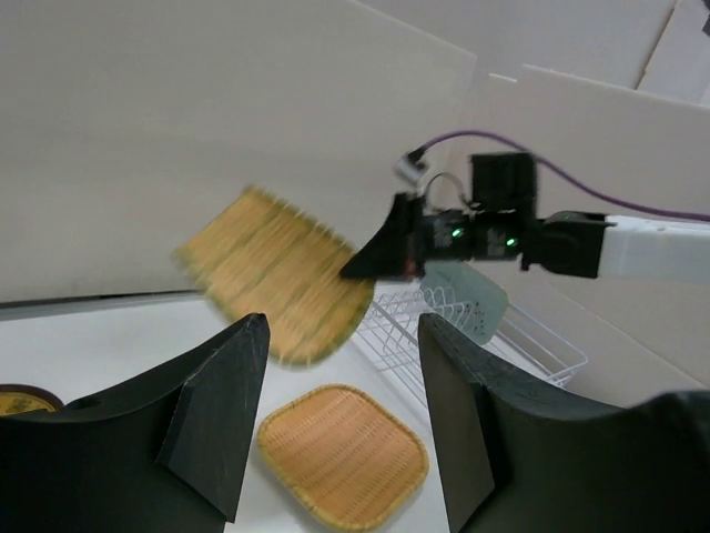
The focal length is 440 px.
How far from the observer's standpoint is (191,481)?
8.3cm

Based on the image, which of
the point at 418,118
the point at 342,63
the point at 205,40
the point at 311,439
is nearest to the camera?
the point at 311,439

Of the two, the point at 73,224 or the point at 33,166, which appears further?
the point at 73,224

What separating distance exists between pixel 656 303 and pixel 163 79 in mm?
898

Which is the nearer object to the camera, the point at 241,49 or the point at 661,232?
the point at 661,232

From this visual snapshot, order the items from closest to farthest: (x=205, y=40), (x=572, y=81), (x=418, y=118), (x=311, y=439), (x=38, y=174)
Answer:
(x=311, y=439) → (x=38, y=174) → (x=205, y=40) → (x=572, y=81) → (x=418, y=118)

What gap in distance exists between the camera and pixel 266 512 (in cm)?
48.1

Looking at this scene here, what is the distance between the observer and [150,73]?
2.057 ft

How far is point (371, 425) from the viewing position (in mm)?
618

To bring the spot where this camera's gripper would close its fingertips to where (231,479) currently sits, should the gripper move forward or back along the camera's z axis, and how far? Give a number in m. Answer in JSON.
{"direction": "back", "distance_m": 0.042}

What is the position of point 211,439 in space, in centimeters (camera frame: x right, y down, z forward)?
(-3.2, 3.6, 9.4)

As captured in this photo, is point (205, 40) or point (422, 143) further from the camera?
point (422, 143)

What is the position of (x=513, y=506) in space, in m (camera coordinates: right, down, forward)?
(0.024, 0.037, 0.067)

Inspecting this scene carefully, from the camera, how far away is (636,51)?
1.413m

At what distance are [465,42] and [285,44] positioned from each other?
1.489 feet

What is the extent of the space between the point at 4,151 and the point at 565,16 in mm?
1255

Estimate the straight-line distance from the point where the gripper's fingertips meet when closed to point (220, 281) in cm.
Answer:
34.8

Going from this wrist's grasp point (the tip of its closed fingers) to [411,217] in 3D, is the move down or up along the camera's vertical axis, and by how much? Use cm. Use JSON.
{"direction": "up", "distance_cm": 8.0}

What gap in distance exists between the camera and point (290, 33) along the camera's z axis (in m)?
0.715

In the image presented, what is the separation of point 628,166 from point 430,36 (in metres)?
0.459

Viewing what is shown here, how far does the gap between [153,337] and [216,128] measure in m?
0.355

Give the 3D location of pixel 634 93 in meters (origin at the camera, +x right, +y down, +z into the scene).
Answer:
(0.494, -0.320, 0.769)

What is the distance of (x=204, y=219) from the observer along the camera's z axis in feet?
2.574

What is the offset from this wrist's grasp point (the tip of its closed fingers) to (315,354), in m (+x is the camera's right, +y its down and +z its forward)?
(-0.039, 0.070, 0.306)

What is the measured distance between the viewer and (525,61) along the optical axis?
1.110 m

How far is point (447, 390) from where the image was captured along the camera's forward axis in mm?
103

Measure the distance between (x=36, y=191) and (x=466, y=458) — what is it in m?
0.733
